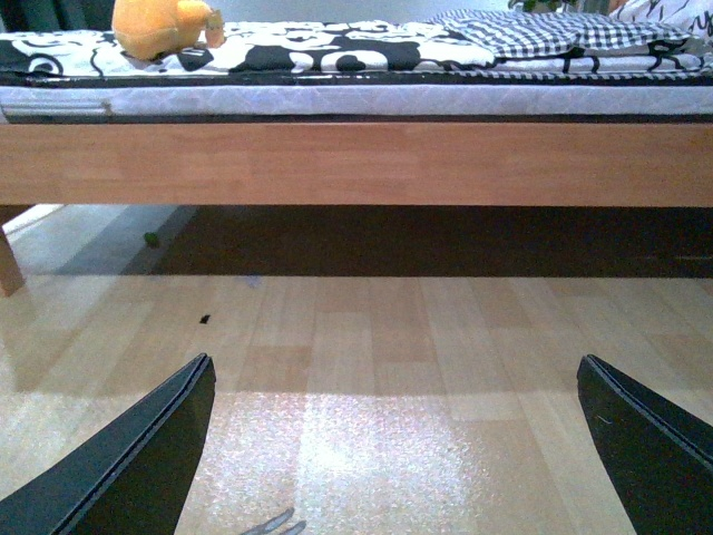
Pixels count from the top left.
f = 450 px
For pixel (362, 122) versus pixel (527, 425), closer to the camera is pixel (527, 425).
